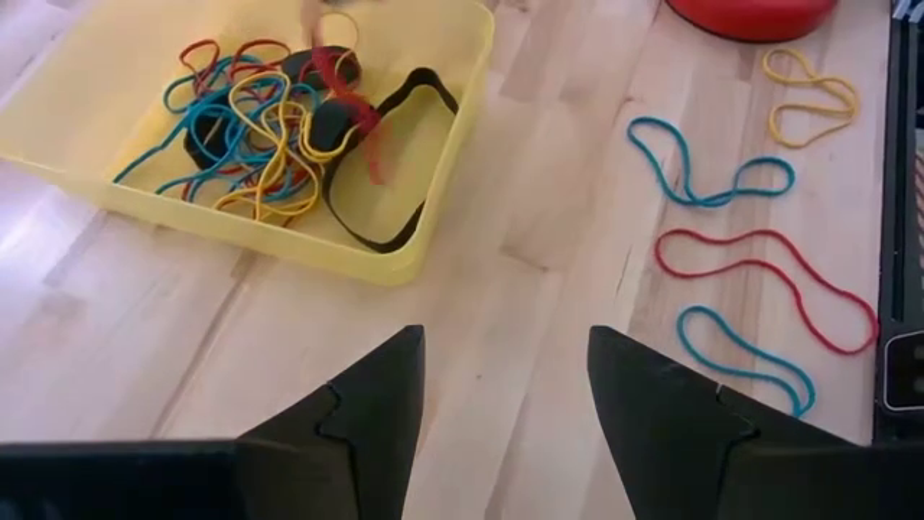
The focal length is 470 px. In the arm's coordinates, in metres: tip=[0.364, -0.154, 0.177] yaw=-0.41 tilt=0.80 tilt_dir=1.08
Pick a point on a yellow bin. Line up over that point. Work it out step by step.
Yellow bin: pixel (432, 188)
Spot straight below the gripper: (459, 429)
Offset right in the image ≈ -0.019 m
Offset up in the image ≈ 0.128 m
Image right, in the arm's axes = (cos(yaw), sin(yaw)) = (cos(-0.41), sin(-0.41)) = (0.917, -0.399)
Image up, in the arm's axes = (-sin(yaw), cos(yaw)) = (0.399, 0.917)
Move = offset right · image right + offset up · image up = -0.019 · (0.917, -0.399) + 0.128 · (0.399, 0.917) = (0.034, 0.125) m
Target = tip + move = (0.364, -0.154) + (0.034, 0.125) = (0.398, -0.029) m
Distance to move = √(0.034² + 0.125²) = 0.130 m
Lined up to begin with (within 0.02 m)? 0.130 ≥ 0.02, so no
